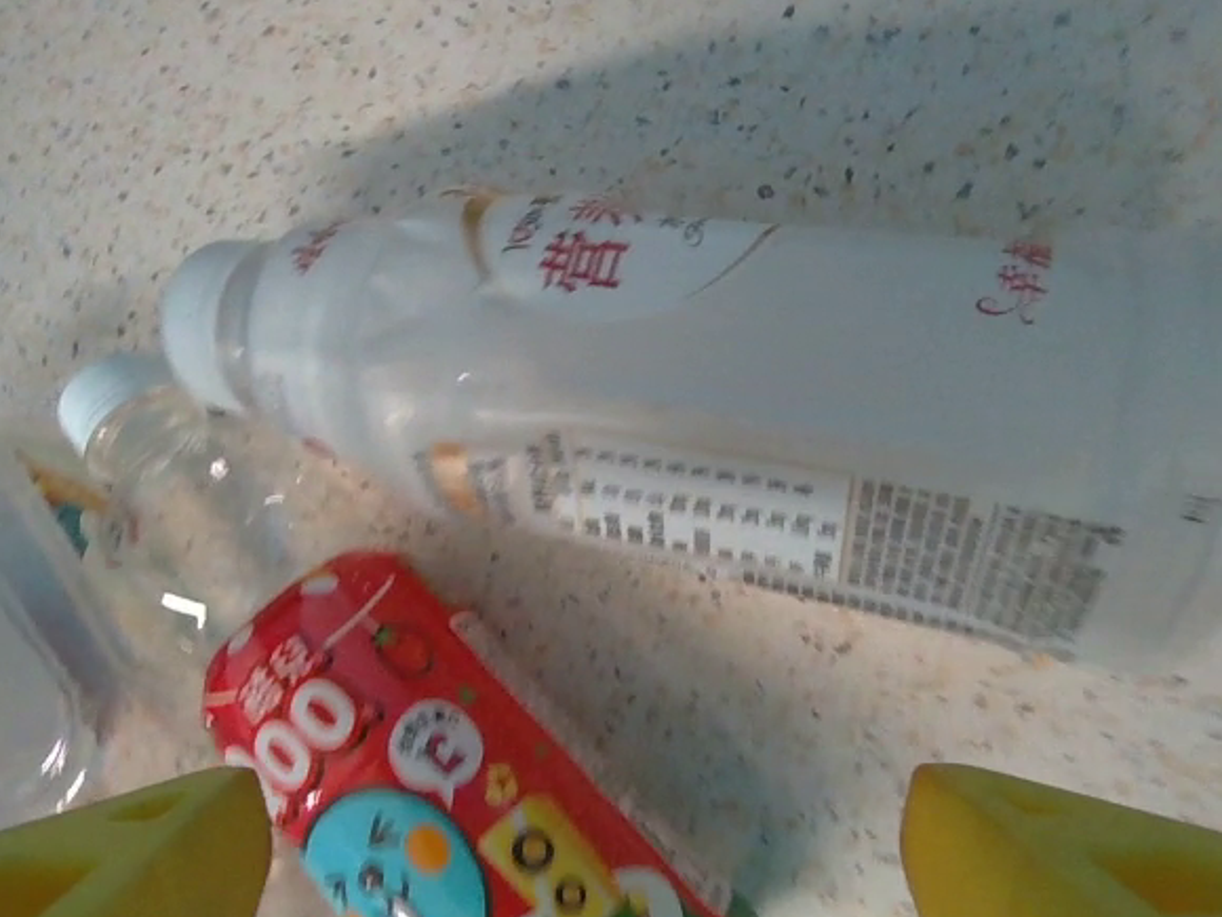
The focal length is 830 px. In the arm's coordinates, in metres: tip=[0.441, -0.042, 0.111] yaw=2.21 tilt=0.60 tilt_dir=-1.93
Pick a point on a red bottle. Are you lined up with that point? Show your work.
Red bottle: at (443, 810)
Going straight down, the gripper lands at: (734, 666)
Error right in the image ≈ -0.044 m
Error up in the image ≈ -0.019 m
Image right, in the arm's axes = (cos(yaw), sin(yaw)) = (cos(2.21), sin(2.21)) = (-0.597, 0.803)
Image up, in the arm's axes = (-sin(yaw), cos(yaw)) = (-0.803, -0.597)
Move = error right · image right + error up · image up = -0.044 · (-0.597, 0.803) + (-0.019) · (-0.803, -0.597) = (0.042, -0.024) m
Goal = tip + move = (0.441, -0.042) + (0.042, -0.024) = (0.483, -0.066) m
Distance to move = √(0.042² + (-0.024)²) = 0.048 m
Lined up (within 0.02 m)? 0.048 ≥ 0.02, so no
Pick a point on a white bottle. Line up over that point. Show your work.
White bottle: at (738, 473)
Going straight down, the gripper lands at: (734, 666)
Error right in the image ≈ 0.011 m
Error up in the image ≈ 0.040 m
Image right, in the arm's axes = (cos(yaw), sin(yaw)) = (cos(2.21), sin(2.21)) = (-0.597, 0.803)
Image up, in the arm's axes = (-sin(yaw), cos(yaw)) = (-0.803, -0.597)
Move = error right · image right + error up · image up = 0.011 · (-0.597, 0.803) + 0.040 · (-0.803, -0.597) = (-0.039, -0.015) m
Goal = tip + move = (0.441, -0.042) + (-0.039, -0.015) = (0.402, -0.057) m
Distance to move = √((-0.039)² + (-0.015)²) = 0.042 m
Lined up to begin with (within 0.02 m)? 0.042 ≥ 0.02, so no
